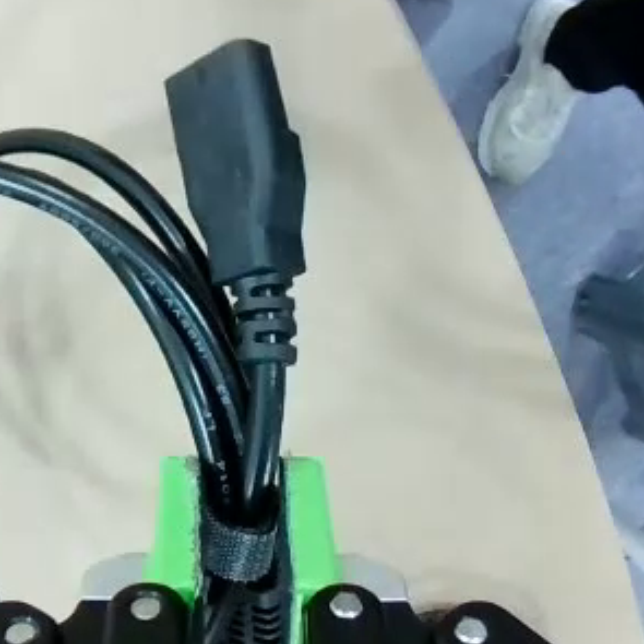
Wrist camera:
Measured across, the plug at [239, 158] comes to 2.3cm.
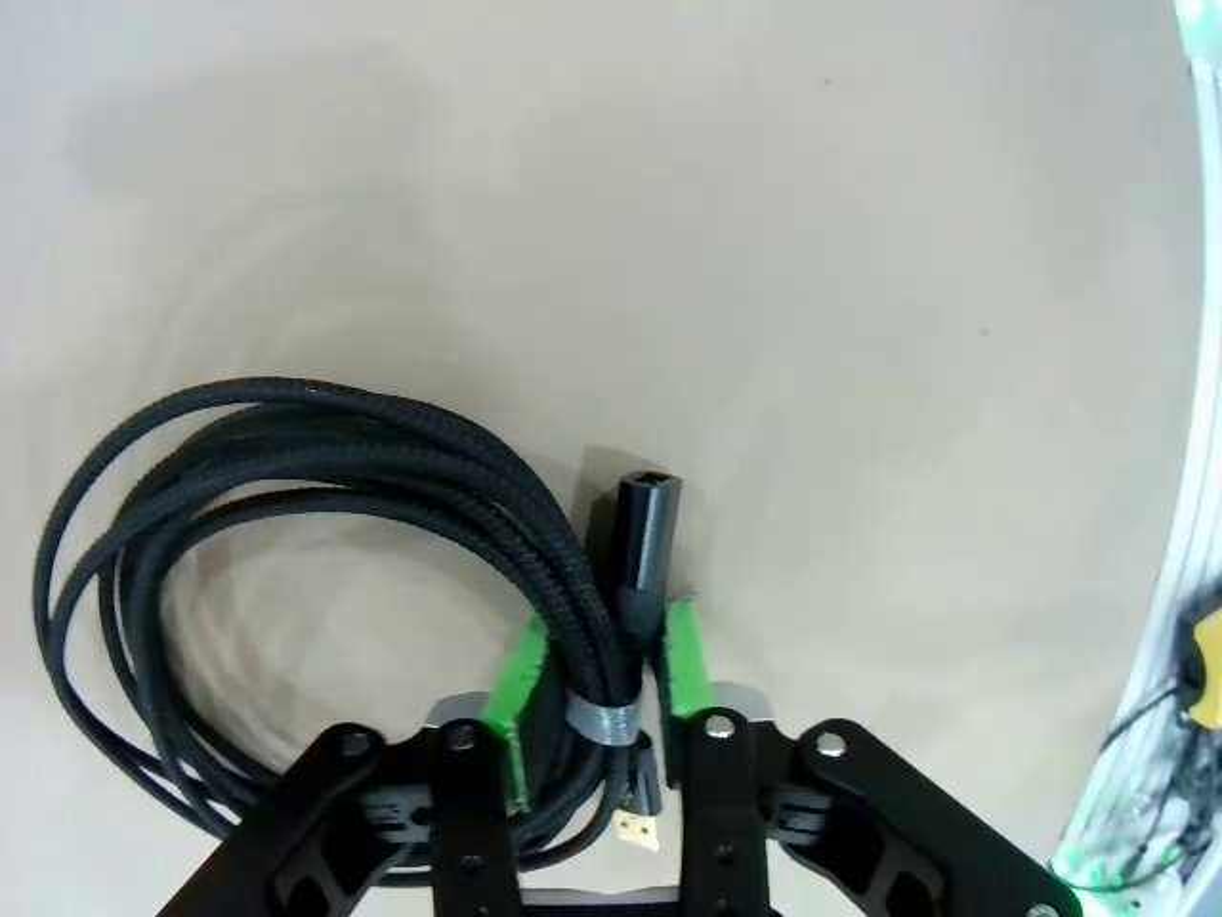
Measured across, the black plug at [644, 528] comes to 1.2cm.
